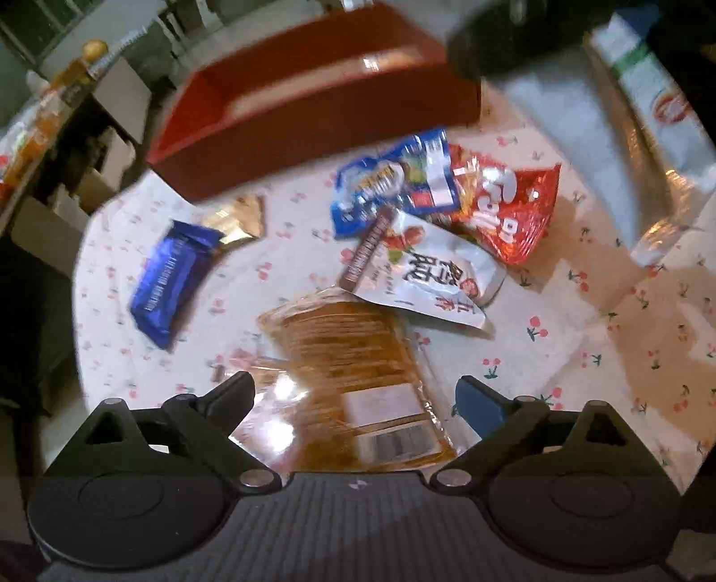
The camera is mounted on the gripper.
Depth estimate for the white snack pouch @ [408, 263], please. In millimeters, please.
187 mm
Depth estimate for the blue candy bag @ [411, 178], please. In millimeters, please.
208 mm
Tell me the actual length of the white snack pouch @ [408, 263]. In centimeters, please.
8.3 cm
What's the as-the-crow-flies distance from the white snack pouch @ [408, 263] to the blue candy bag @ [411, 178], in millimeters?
63 mm
